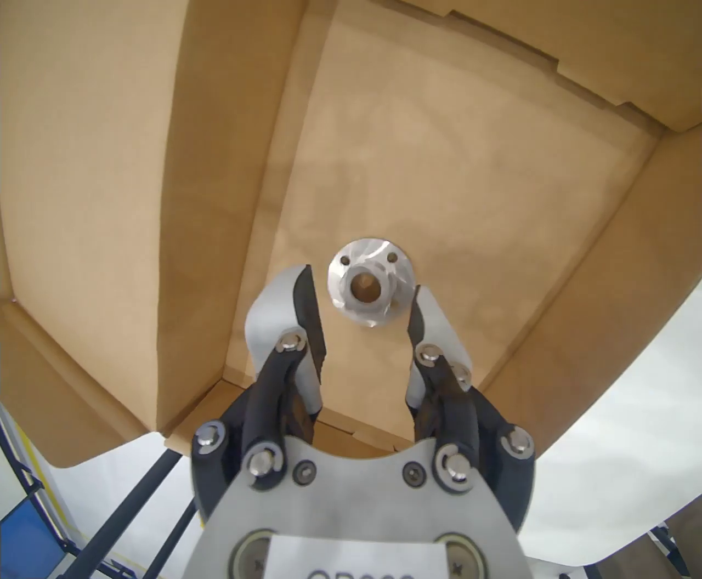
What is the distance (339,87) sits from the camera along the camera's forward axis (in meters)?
0.139

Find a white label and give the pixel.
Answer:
[355,554]

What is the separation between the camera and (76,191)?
0.131 meters

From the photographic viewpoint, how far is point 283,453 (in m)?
0.061

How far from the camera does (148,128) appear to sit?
102mm

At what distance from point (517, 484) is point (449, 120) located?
0.526 feet

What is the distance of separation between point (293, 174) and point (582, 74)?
0.160 m

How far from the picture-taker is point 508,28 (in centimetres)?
11.4

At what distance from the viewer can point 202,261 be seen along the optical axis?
14.2cm

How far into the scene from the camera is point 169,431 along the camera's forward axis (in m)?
0.172

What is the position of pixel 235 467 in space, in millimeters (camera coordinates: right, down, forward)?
(-30, 48, 69)

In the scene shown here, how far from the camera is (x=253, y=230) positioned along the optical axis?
0.177 meters

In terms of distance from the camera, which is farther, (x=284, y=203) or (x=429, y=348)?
(x=284, y=203)

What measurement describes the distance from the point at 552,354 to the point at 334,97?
0.636 ft

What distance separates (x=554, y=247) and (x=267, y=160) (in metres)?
0.180

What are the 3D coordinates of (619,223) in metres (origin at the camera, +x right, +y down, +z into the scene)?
(0.151, -0.038, 0.135)

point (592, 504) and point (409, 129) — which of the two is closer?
point (409, 129)

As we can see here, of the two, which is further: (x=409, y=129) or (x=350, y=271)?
(x=350, y=271)
